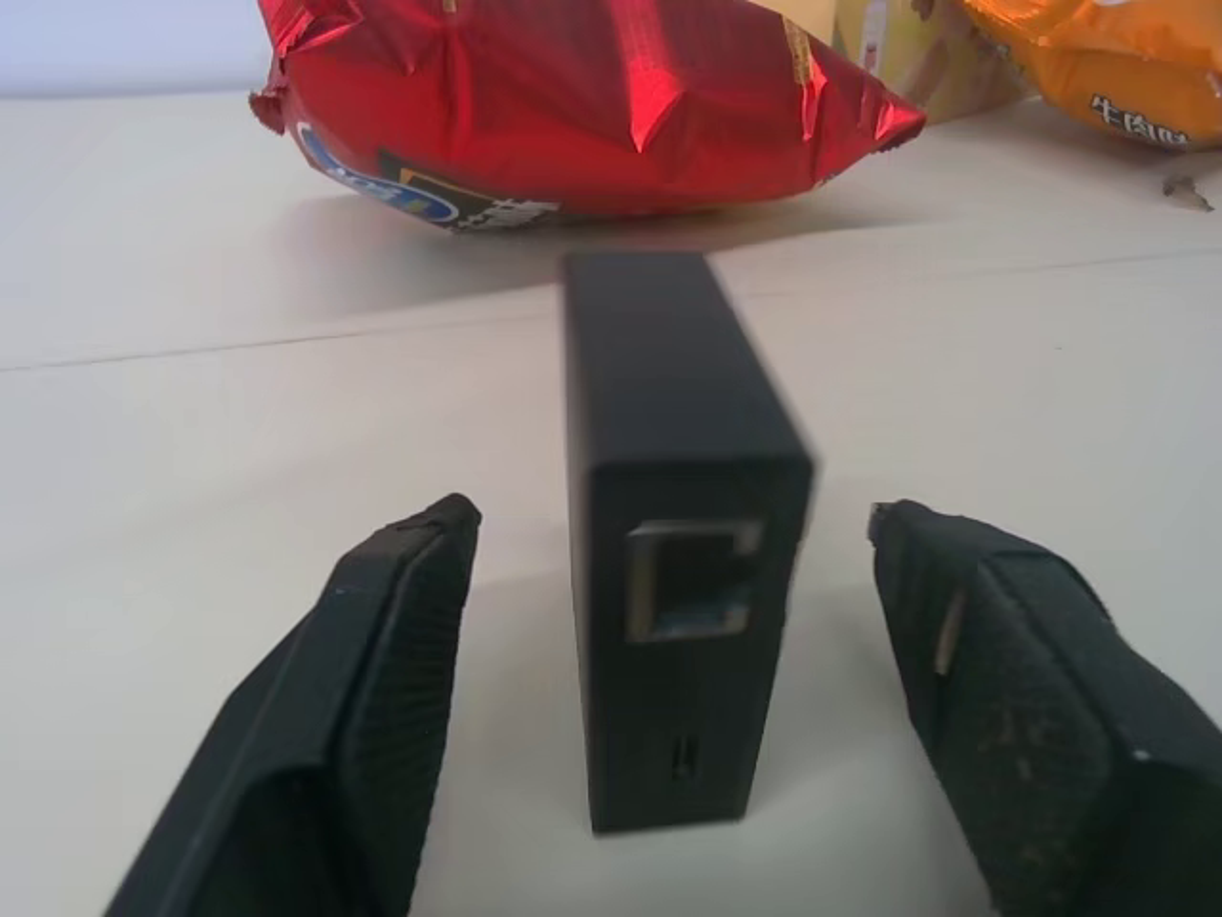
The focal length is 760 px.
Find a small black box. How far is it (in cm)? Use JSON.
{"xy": [657, 383], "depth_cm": 7.5}
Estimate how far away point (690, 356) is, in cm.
8.1
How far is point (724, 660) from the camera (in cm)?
7.5
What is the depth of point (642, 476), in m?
0.064
